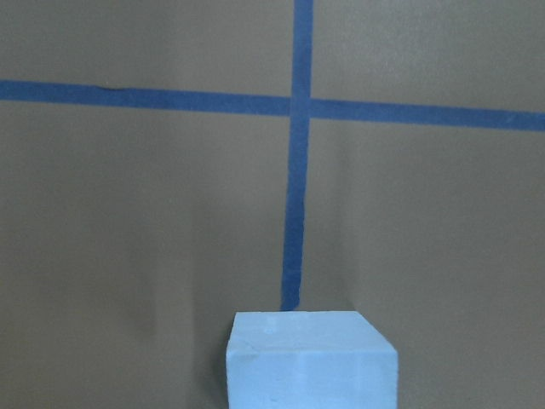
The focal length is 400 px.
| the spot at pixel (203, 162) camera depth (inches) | 7.9 |
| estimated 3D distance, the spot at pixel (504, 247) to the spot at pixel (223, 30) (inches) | 7.2 |
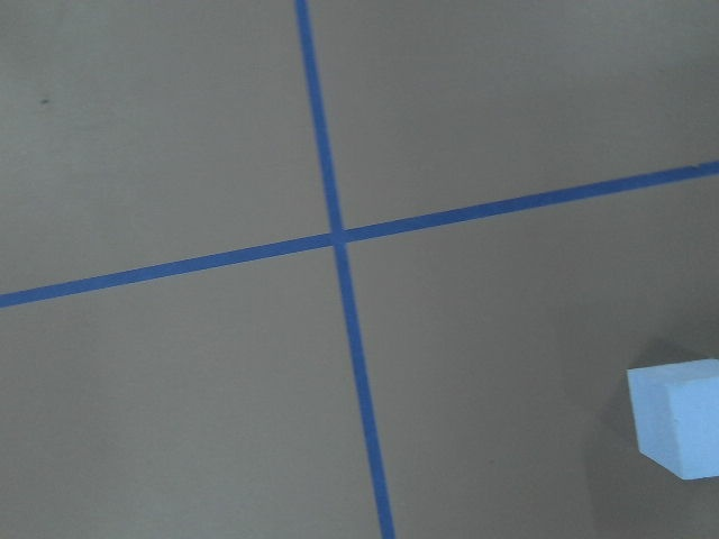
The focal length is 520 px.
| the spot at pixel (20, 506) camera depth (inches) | 16.0 |
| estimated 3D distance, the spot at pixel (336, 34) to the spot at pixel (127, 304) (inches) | 10.5 |
